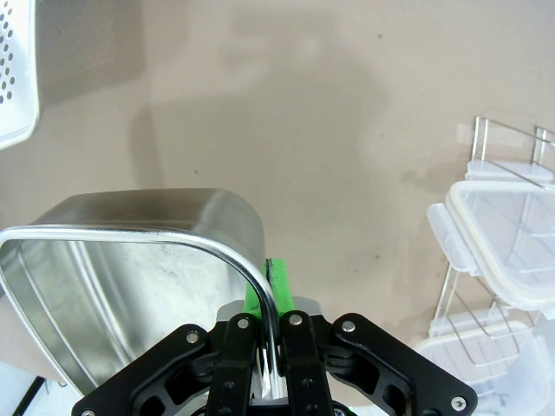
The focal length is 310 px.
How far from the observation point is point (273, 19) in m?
0.216

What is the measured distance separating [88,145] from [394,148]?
28.2 centimetres

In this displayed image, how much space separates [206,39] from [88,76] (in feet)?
0.387

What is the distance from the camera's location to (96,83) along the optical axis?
23.5 cm

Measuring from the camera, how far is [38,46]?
0.219 metres

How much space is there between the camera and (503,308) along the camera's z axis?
0.325 m

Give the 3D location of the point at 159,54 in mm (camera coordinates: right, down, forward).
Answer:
(-102, -133, 226)

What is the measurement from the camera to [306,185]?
26.8cm

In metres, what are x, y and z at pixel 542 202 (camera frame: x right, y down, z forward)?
(0.297, -0.012, 0.270)

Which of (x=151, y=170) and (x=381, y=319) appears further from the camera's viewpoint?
(x=381, y=319)

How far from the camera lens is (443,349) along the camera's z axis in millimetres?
324

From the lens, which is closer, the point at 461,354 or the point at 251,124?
the point at 251,124

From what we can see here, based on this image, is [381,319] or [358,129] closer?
[358,129]

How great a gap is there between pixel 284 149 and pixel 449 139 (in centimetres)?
14.9

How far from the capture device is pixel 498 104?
0.235 m

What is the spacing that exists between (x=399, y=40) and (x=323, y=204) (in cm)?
15.8

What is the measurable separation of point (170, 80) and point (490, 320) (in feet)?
1.485

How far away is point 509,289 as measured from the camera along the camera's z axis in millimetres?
142

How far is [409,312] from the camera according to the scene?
1.054 feet

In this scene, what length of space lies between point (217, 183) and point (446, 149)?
20.7cm

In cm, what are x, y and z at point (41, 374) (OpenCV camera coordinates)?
(-45.2, 30.4, 41.1)
